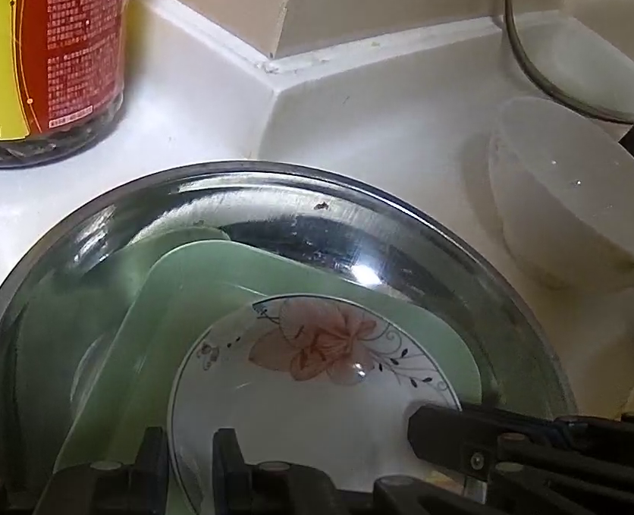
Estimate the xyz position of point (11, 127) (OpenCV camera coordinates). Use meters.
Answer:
(-0.133, -0.062, 0.222)

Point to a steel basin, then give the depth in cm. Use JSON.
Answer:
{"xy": [474, 277], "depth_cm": 23.4}

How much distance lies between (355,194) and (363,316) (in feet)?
0.199

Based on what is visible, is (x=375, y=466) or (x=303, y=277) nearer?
(x=375, y=466)

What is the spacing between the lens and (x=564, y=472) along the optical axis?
0.423 feet

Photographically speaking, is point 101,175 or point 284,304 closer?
point 284,304

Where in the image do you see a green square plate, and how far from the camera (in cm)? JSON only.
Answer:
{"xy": [208, 285], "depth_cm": 21.4}

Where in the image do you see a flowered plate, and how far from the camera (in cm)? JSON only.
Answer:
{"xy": [322, 384], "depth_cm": 19.4}

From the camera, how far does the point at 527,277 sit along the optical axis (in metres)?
0.312

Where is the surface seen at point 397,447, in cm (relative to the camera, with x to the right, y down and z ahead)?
(3.0, 6.5, 19.0)

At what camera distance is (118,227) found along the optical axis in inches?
7.92

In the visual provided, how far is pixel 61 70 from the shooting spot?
0.714 ft

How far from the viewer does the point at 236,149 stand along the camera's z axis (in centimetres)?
28.1

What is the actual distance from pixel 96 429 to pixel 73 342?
0.032m

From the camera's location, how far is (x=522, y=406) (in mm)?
212

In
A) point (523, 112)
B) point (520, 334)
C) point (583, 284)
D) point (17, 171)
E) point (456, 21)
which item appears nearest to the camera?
point (520, 334)

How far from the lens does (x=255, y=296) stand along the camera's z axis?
213 mm

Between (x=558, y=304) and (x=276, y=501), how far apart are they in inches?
10.12

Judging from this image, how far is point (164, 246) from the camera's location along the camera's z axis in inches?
8.43

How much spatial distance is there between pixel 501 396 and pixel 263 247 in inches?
4.56
